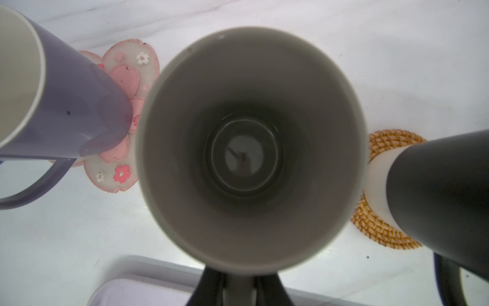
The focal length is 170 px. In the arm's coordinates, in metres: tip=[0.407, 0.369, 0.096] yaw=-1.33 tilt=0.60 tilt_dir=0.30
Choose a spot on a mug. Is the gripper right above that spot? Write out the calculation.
Mug: at (67, 110)
Going straight down, the gripper lands at: (239, 244)
Offset right in the picture ≈ -0.110 m
Offset up in the picture ≈ 0.071 m
Picture right, in the arm's axes = (cos(yaw), sin(yaw)) = (cos(-1.33), sin(-1.33)) = (0.238, -0.971)
Picture up, in the arm's axes = (-sin(yaw), cos(yaw)) = (0.971, 0.238)
Move = offset right × picture right + offset up × picture up = -0.110 × (0.238, -0.971) + 0.071 × (0.971, 0.238) = (0.043, 0.124) m
Target = tip + move = (0.407, 0.369) + (0.043, 0.124) = (0.450, 0.493) m
Distance to move = √(0.043² + 0.124²) = 0.131 m
Lined up (within 0.02 m)? 0.131 ≥ 0.02, so no
